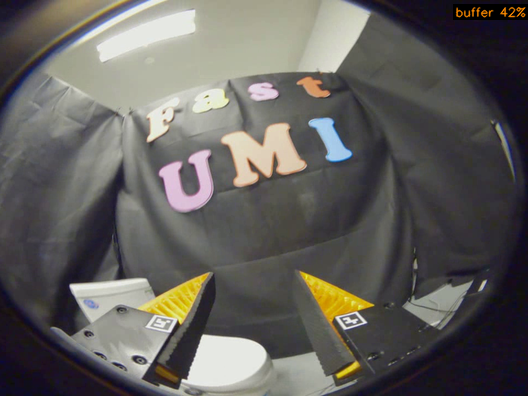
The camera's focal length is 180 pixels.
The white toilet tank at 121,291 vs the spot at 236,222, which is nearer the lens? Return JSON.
{"value": "white toilet tank at 121,291"}
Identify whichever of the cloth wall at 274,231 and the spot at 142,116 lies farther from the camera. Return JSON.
{"value": "spot at 142,116"}
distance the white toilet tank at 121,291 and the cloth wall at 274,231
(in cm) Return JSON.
{"value_cm": 64.6}
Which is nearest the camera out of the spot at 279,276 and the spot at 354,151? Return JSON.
{"value": "spot at 279,276"}
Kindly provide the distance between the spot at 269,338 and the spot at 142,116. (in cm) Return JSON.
{"value_cm": 167.5}
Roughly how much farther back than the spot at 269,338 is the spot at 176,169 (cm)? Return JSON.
{"value_cm": 24.7}
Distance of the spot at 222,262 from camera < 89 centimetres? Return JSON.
{"value": true}
